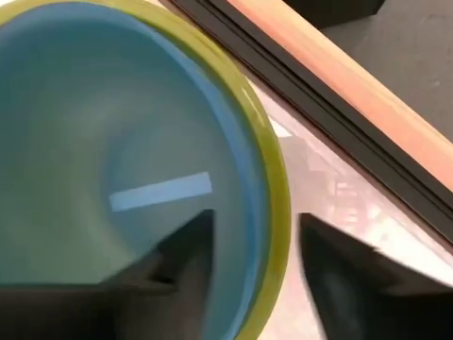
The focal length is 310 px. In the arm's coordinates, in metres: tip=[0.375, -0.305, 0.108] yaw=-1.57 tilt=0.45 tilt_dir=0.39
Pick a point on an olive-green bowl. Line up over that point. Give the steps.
Olive-green bowl: pixel (276, 203)
Where the gripper would land: (258, 221)
Offset right in the image ≈ 0.007 m
Offset up in the image ≈ 0.006 m
Image right, in the arm's axes = (cos(yaw), sin(yaw)) = (cos(-1.57), sin(-1.57)) = (0.001, -1.000)
Image up, in the arm's axes = (-sin(yaw), cos(yaw)) = (1.000, 0.001)
Move = offset right · image right + offset up · image up = 0.007 · (0.001, -1.000) + 0.006 · (1.000, 0.001) = (0.006, -0.007) m
Target = tip + move = (0.375, -0.305) + (0.006, -0.007) = (0.381, -0.312) m
Length of the move = √(0.006² + (-0.007)²) = 0.009 m
Already lined up (within 0.02 m)? 0.009 < 0.02, so yes
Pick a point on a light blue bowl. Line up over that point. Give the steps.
Light blue bowl: pixel (93, 161)
Where the gripper would land: (258, 221)
Offset right in the image ≈ -0.094 m
Offset up in the image ≈ 0.027 m
Image right, in the arm's axes = (cos(yaw), sin(yaw)) = (cos(-1.57), sin(-1.57)) = (0.001, -1.000)
Image up, in the arm's axes = (-sin(yaw), cos(yaw)) = (1.000, 0.001)
Move = offset right · image right + offset up · image up = -0.094 · (0.001, -1.000) + 0.027 · (1.000, 0.001) = (0.027, 0.094) m
Target = tip + move = (0.375, -0.305) + (0.027, 0.094) = (0.402, -0.211) m
Length of the move = √(0.027² + 0.094²) = 0.098 m
Already lined up (within 0.02 m)? 0.098 ≥ 0.02, so no
